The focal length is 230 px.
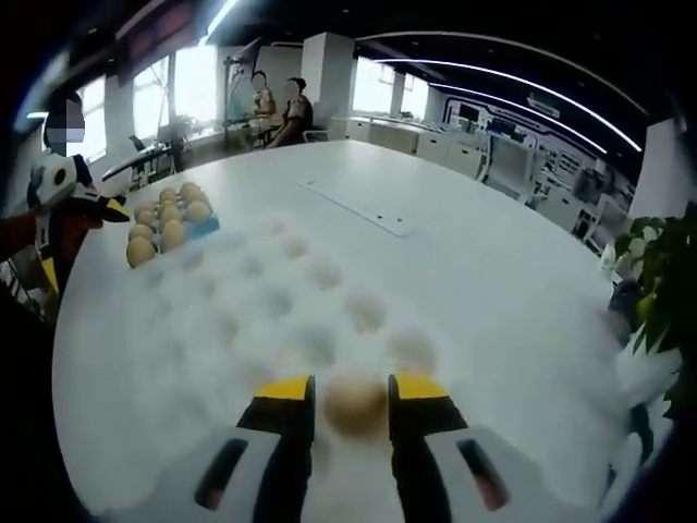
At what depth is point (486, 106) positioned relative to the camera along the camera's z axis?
4195 millimetres

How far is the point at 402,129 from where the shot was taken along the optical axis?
277.9 centimetres

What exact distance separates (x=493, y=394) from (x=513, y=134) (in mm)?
5714

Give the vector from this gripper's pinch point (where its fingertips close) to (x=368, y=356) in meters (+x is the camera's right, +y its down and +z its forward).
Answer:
(0.001, 0.005, 0.024)

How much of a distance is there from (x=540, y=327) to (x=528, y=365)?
73 millimetres

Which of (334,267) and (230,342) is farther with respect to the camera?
(334,267)

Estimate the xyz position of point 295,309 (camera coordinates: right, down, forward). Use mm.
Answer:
(-45, 32, 178)

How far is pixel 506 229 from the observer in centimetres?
42.0

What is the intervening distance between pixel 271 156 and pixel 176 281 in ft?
2.177

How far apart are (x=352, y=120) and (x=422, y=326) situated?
3.524m

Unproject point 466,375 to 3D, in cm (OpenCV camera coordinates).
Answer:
(9.4, 8.6, 15.6)

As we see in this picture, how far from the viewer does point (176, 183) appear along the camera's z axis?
0.498 meters

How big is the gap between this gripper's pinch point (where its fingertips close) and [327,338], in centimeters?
4.5

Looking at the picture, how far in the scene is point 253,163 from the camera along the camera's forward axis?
24.29 inches

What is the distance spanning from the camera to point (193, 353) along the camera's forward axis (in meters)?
0.133

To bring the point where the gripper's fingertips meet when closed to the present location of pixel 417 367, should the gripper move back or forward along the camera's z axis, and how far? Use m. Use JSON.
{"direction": "forward", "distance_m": 0.020}

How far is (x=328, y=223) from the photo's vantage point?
0.344 meters

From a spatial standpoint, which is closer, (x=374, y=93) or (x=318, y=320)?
(x=318, y=320)

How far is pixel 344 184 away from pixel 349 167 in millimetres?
160

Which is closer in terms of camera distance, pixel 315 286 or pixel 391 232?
pixel 315 286

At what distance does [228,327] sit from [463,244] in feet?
1.125

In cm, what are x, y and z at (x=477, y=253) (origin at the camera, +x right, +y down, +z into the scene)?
(19.8, -2.6, 32.3)

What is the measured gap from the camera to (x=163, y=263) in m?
0.199

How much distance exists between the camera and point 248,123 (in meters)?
1.717

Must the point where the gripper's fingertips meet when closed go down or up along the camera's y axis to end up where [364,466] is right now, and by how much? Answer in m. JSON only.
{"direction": "down", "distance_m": 0.056}

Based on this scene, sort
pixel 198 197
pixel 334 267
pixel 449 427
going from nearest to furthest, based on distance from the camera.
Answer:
1. pixel 449 427
2. pixel 334 267
3. pixel 198 197

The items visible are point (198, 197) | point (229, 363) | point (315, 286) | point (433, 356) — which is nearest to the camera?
point (229, 363)
